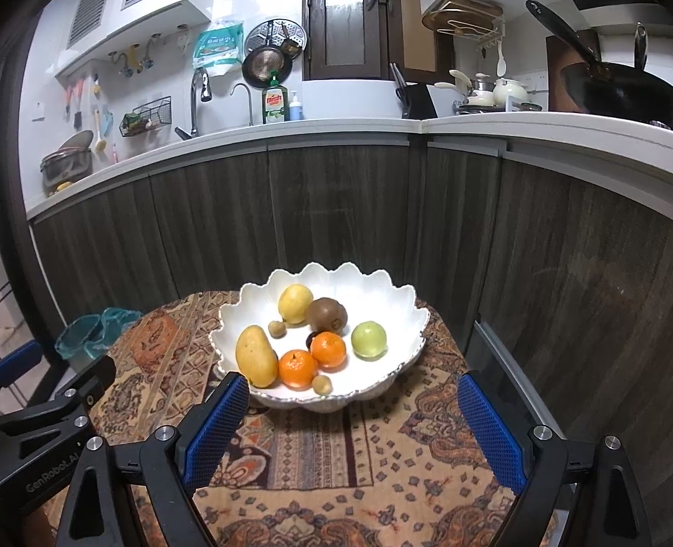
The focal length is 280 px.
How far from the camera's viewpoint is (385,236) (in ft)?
2.790

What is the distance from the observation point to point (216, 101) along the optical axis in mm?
1060

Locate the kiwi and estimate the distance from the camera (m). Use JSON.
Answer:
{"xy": [327, 315], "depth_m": 0.384}

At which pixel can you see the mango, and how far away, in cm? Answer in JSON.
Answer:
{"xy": [254, 356], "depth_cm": 30.6}

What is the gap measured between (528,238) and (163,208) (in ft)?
3.088

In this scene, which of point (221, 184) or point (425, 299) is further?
point (425, 299)

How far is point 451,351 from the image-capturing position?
36.6 cm

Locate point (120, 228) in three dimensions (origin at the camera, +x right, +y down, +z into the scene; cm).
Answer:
(-75.6, -17.2, 76.8)

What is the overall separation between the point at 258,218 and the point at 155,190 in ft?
1.190

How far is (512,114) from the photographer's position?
304 mm

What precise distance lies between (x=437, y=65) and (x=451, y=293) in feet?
4.167

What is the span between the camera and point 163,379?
333 mm

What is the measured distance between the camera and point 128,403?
0.283 metres

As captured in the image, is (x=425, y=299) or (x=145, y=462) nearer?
(x=145, y=462)

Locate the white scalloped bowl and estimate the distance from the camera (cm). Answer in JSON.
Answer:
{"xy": [380, 295], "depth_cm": 43.4}

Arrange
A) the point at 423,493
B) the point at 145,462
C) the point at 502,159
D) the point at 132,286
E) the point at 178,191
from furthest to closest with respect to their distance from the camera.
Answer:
the point at 132,286
the point at 178,191
the point at 502,159
the point at 423,493
the point at 145,462

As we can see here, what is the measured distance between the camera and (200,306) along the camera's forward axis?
0.505 meters

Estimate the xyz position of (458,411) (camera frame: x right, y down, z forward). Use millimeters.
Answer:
(138, 156, 271)

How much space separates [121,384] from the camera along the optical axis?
31.3 cm

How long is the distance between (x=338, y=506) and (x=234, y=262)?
784mm

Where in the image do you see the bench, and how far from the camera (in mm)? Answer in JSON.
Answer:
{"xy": [394, 472], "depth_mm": 218}
